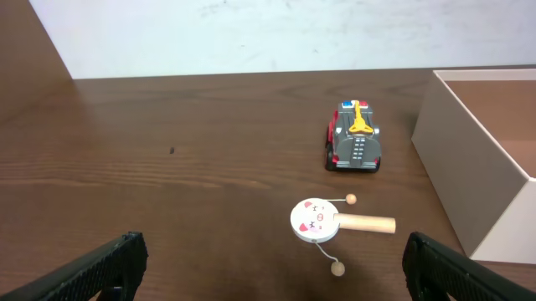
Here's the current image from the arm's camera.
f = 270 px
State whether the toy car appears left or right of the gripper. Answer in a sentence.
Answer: For alignment with the toy car, the direction of travel is right.
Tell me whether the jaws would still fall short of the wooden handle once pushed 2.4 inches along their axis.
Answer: yes
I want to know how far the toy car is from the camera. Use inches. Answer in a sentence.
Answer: Measured from the camera, the toy car is 12.0 inches away.
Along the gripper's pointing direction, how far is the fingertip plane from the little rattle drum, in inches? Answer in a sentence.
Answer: The little rattle drum lies ahead of the gripper tips, along the gripper axis, by 5.8 inches.
